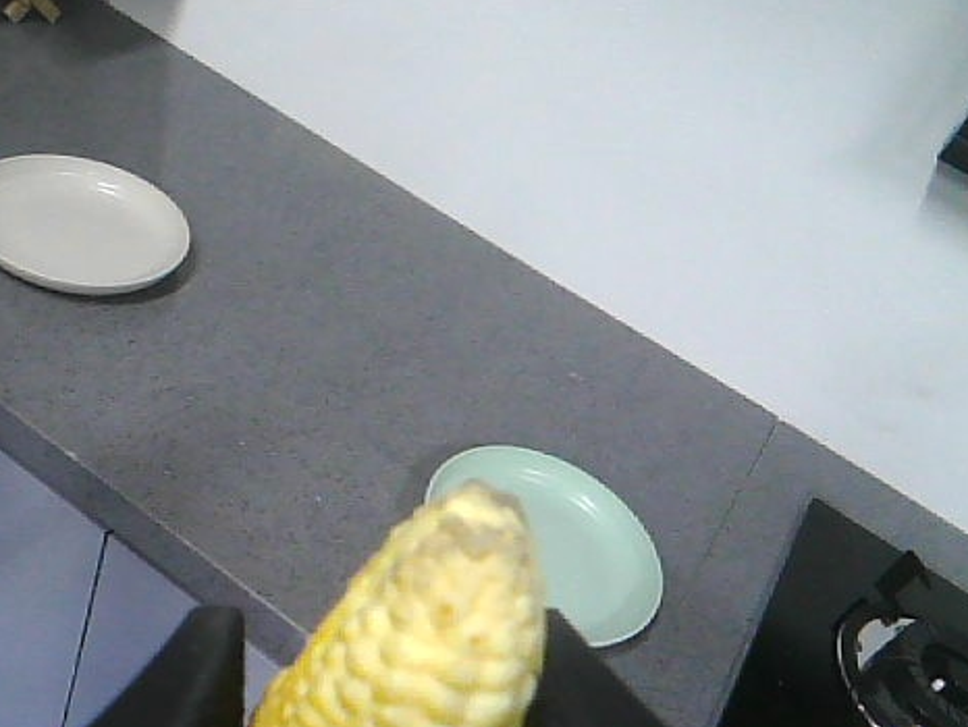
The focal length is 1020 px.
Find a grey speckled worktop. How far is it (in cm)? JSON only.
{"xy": [300, 358], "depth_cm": 91.2}
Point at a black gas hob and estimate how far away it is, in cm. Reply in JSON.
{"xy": [900, 711], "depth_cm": 80.1}
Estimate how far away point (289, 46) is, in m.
1.201
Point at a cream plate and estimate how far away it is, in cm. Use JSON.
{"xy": [73, 223], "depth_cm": 94.3}
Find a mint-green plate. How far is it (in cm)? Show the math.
Pixel: (599, 553)
Endpoints: (468, 450), (656, 617)
Size in the image = √((656 − 468)² + (617 − 450)²) = 251 px
True size ≈ 19.8 cm
Distance = focal length × true size ÷ size in the image = 1020 × 19.8 ÷ 251 = 80.5 cm
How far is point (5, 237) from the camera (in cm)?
89.3
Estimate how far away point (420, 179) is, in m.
1.190
